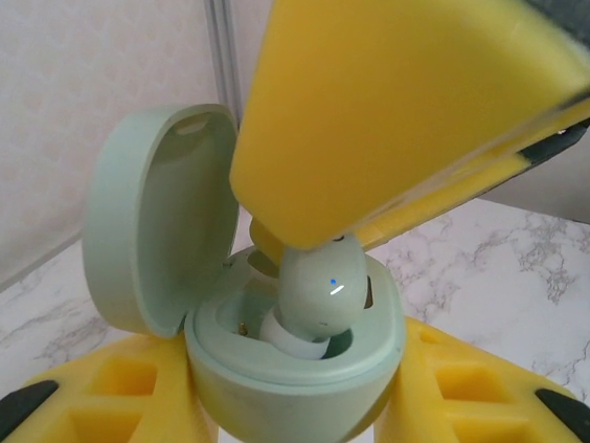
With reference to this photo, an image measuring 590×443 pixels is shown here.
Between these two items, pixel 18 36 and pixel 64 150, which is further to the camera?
pixel 64 150

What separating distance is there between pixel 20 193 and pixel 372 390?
0.60 meters

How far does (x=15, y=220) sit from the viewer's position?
536 millimetres

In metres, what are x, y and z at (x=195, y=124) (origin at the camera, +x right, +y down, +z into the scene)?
(-0.020, -0.019, 0.080)

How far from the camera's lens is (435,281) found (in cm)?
50.0

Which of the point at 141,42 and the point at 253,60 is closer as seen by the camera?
the point at 141,42

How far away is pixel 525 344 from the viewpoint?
0.42 metres

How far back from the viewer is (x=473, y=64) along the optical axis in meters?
0.04

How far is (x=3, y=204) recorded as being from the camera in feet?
1.69

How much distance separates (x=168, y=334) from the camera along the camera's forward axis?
0.07 metres

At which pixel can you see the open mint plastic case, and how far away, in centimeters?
(149, 228), 7.5 centimeters

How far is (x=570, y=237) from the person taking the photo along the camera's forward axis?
55.7 centimetres

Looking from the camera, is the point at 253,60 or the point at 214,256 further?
the point at 253,60

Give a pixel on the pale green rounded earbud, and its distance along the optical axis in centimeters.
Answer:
(320,291), 6.1 centimeters

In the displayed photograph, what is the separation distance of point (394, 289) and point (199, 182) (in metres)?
0.05

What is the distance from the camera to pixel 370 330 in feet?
0.23

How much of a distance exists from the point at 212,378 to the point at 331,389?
0.02 meters

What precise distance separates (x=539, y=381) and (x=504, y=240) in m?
0.55

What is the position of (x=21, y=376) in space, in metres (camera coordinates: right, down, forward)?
(-0.279, 0.158, 0.412)
